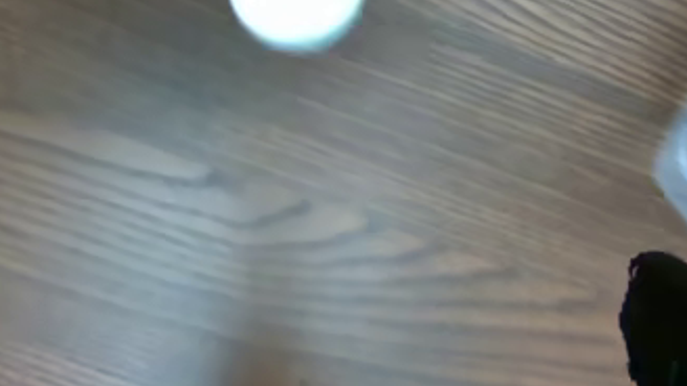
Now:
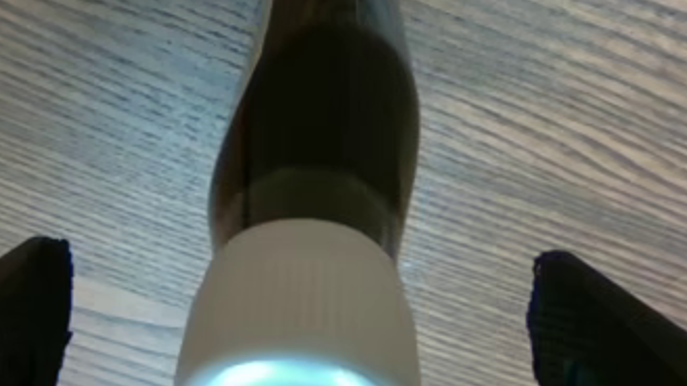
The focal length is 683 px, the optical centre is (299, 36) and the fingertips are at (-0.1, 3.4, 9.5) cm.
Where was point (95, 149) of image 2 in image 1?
[131, 15]
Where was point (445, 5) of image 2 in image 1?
out of view
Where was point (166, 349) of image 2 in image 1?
[181, 201]
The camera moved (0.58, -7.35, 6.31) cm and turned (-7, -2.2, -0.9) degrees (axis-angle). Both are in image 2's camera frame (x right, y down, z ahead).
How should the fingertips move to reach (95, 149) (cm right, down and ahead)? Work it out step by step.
Same point in image 1: (131, 15)
Lens distortion: small
Without the rotation = (131, 15) rotated by (7, 2.2, 0.9) degrees = (158, -71)
Parallax in y = -71 - 149 = -220 px
Pixels from centre = -71 - 36 = -107 px
Depth = (focal length · move down - pixels from centre · move ahead) / parallax = (683 · (-7.35) - (-107) · 6.31) / (-220) = (-5020.05 - (-675.17)) / (-220) = -4344.88 / (-220) = 19.7 cm
Right of the camera = (x - centre x) · depth / focal length = (95 - 299) · 19.7 / 683 = -5.9 cm
Down from the camera = (y - centre y) · depth / focal length = (149 - 36) · 19.7 / 683 = 3.3 cm
Offset = (right, down, depth) - fingertips = (-5.9, 3.3, 19.7) - (-0.1, 3.4, 9.5) = (-5.8, -0.1, 10.2) cm
Is that point where the fingertips would close? no
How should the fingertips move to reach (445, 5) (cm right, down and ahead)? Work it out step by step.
Same point in image 1: out of view, so can't triangulate
Depth by eye ≈ 17.2 cm
Right of the camera = (x - centre x) · depth / focal length = (445 - 299) · 17.2 / 683 = 3.7 cm
Down from the camera = (y - centre y) · depth / focal length = (5 - 36) · 17.2 / 683 = -0.8 cm
Offset = (right, down, depth) - fingertips = (3.7, -0.8, 17.2) - (-0.1, 3.4, 9.5) = (3.8, -4.2, 7.7) cm
Is that point where the fingertips would close? no
